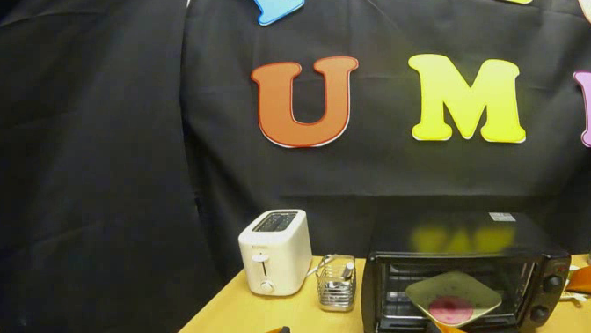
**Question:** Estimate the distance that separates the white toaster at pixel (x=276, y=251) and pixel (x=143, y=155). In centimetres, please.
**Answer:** around 48.5 cm

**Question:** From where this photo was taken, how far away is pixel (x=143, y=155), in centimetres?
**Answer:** around 70.5 cm

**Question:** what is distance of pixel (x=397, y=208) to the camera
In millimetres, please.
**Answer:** around 716 mm

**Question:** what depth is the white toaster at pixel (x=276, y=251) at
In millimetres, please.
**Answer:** around 531 mm

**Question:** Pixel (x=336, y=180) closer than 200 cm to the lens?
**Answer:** yes

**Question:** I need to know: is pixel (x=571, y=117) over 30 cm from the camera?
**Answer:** yes

